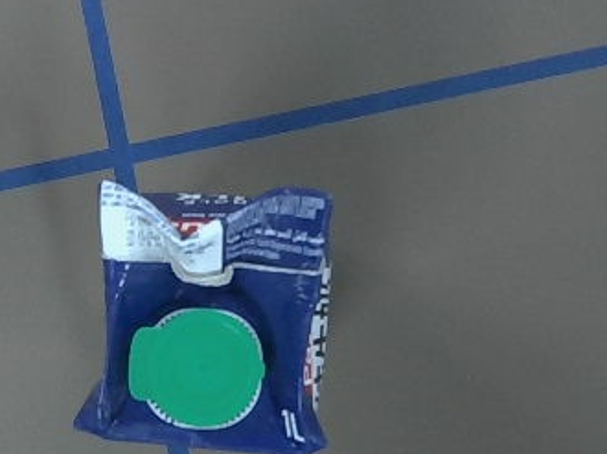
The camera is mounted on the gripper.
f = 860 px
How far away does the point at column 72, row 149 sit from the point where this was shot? Depth: 41.9 cm.
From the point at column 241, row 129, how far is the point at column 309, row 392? Looks like 20.5 cm.
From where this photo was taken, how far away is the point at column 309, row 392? Roughly 24.7 cm.
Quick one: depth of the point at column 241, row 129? Estimated at 42.5 cm.
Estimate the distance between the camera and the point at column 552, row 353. Estimated at 42.7 cm.
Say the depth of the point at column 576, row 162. The depth is 43.4 cm.
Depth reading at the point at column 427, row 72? That's 43.3 cm.
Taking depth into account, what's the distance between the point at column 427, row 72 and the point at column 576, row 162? Just about 8.5 cm.
